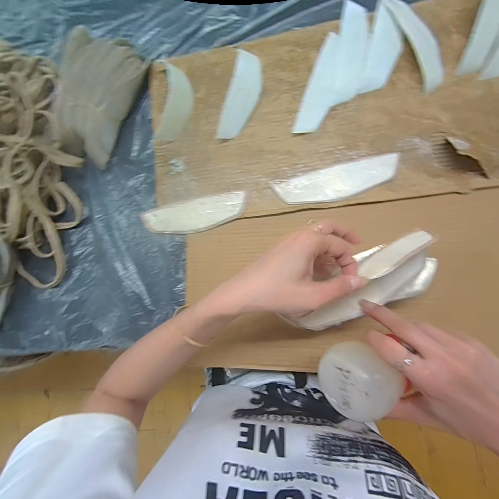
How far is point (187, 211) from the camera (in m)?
0.36
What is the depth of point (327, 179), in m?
0.33
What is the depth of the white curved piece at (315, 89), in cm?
34.6
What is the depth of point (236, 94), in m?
0.34
